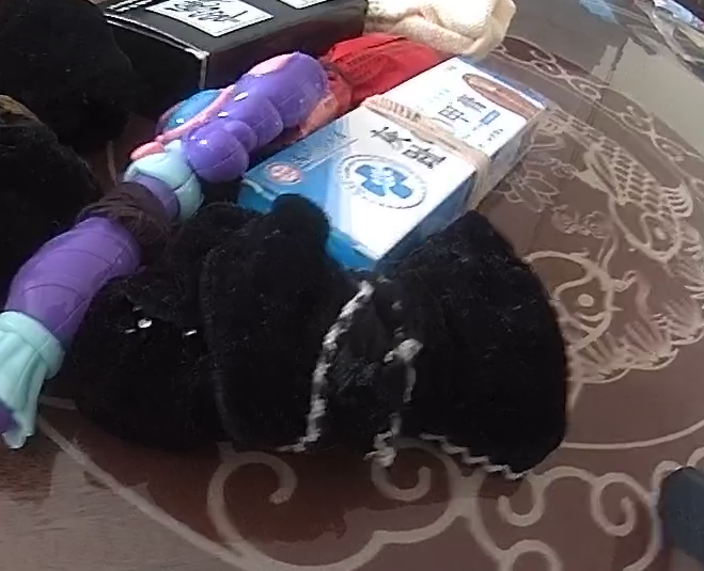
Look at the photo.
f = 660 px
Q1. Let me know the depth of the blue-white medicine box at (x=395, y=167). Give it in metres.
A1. 0.179

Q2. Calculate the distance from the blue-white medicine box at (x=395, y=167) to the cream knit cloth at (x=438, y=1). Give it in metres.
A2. 0.124

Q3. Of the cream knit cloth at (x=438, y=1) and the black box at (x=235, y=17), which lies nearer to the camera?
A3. black box

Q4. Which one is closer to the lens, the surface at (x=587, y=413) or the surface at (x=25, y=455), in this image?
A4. surface at (x=25, y=455)

